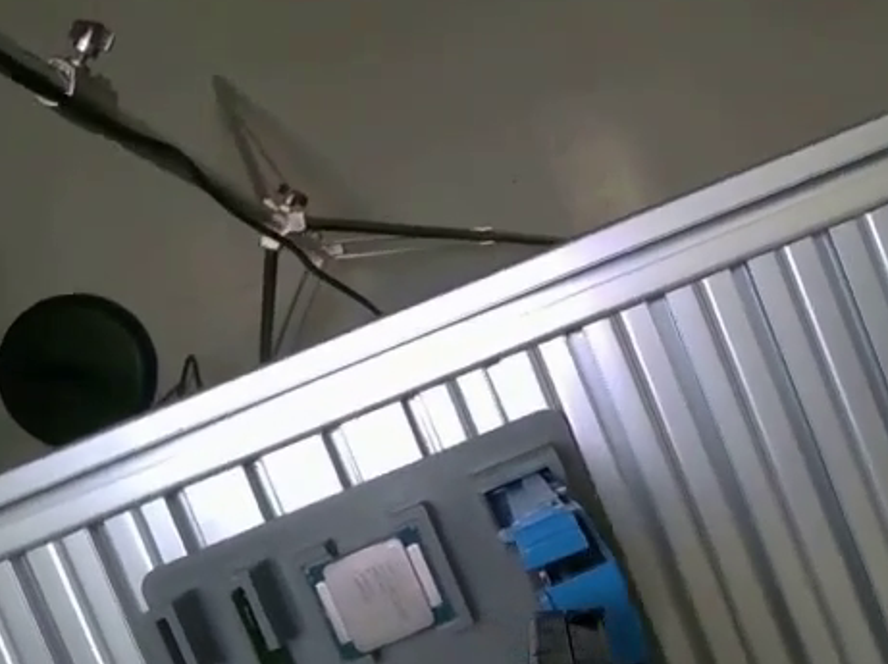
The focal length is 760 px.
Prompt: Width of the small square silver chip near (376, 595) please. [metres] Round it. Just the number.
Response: 0.05

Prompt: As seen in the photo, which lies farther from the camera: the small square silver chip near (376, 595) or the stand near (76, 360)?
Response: stand

